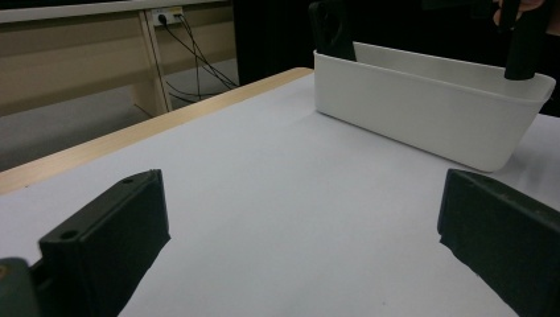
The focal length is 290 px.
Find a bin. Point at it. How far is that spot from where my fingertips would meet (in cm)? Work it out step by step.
Where the fingertips would meet: pixel (306, 175), depth ≈ 11.2 cm
Bin: pixel (423, 99), depth ≈ 33.5 cm
Forward = object depth - fingertip depth = 33.5 - 11.2 = 22.3 cm
Right of the fingertips ≈ 15.9 cm
Down from the fingertips ≈ -7.5 cm
Distance = √(forward² + right² + down²) = √(22.3² + 15.9² + (-7.5)²) = 28.4 cm
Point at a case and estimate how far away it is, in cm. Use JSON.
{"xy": [330, 27], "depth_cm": 41.9}
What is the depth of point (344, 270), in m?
0.230
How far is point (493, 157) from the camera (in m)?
0.316
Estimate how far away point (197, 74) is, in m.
1.783
